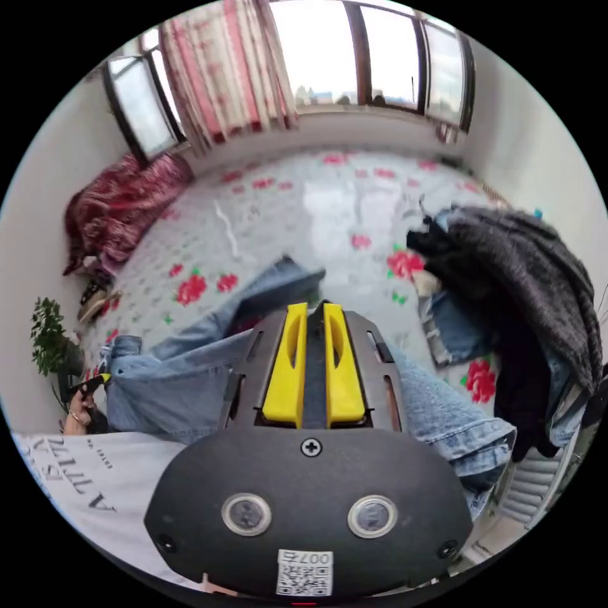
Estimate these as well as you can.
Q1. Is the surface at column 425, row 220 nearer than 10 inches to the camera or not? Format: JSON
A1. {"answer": false}

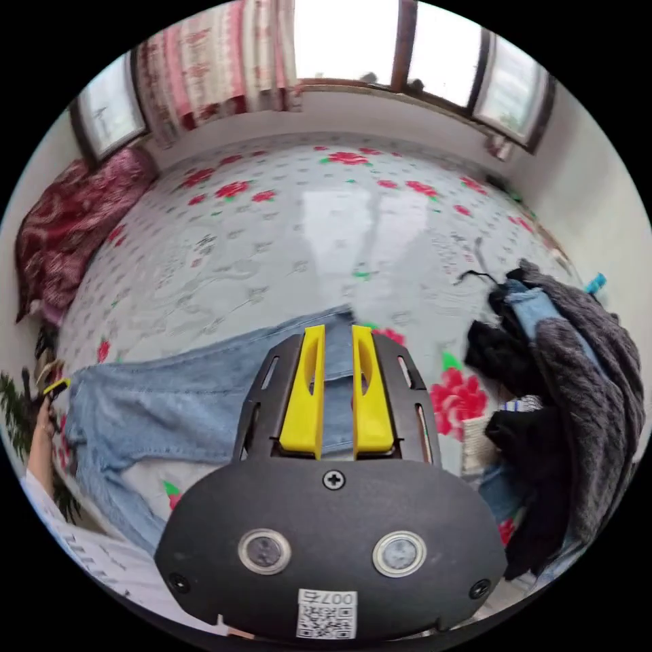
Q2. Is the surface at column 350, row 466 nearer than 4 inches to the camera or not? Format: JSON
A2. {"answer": true}

